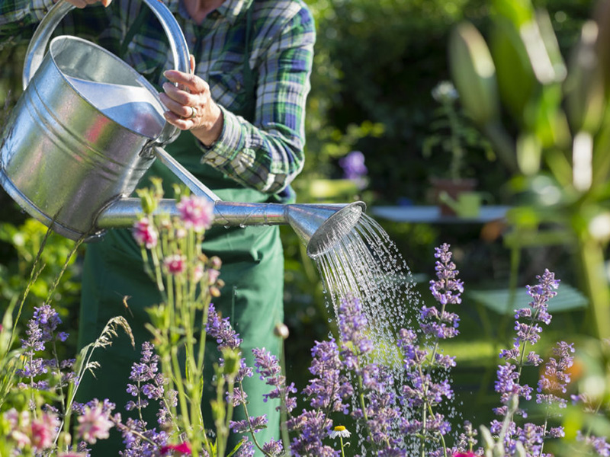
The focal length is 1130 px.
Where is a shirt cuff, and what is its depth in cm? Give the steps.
Position in the image: (225, 142)
Opposite edges: (213, 166), (236, 116)
Apparent size = sqrt((236 - 213)**2 + (166 - 116)**2) = 55 px
Actual size ~ 8.1 cm
Depth = focal length * actual size / apparent size = 1130 * 8.1 / 55 = 166.4 cm
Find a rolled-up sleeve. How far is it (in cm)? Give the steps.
Position in the image: (274, 113)
Opposite edges: (248, 185), (306, 7)
Apparent size = sqrt((306 - 248)**2 + (185 - 7)**2) = 187 px
Actual size ~ 29.4 cm
Depth = focal length * actual size / apparent size = 1130 * 29.4 / 187 = 177.7 cm
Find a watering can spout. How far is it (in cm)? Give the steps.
Position in the image: (242, 214)
Opposite edges: (103, 212), (354, 223)
Apparent size = sqrt((354 - 103)**2 + (223 - 212)**2) = 251 px
Actual size ~ 31.2 cm
Depth = focal length * actual size / apparent size = 1130 * 31.2 / 251 = 140.5 cm
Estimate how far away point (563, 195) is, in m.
0.843
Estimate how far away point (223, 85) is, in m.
1.814
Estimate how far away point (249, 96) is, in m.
1.838
